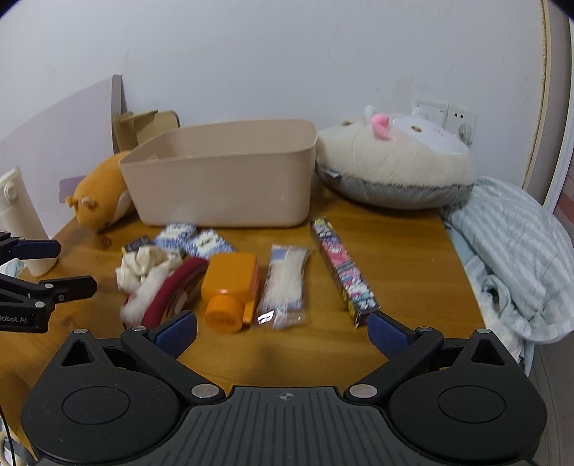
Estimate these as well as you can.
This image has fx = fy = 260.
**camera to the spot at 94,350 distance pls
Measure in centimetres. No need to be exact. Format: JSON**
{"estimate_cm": 6}

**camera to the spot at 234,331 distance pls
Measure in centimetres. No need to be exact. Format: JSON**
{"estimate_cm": 24}

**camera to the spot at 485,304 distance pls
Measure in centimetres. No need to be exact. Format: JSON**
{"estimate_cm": 32}

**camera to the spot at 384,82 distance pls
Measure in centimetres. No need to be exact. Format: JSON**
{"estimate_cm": 49}

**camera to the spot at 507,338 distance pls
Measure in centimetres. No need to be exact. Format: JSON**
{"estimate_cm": 26}

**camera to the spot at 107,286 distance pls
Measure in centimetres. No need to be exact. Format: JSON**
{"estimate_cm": 30}

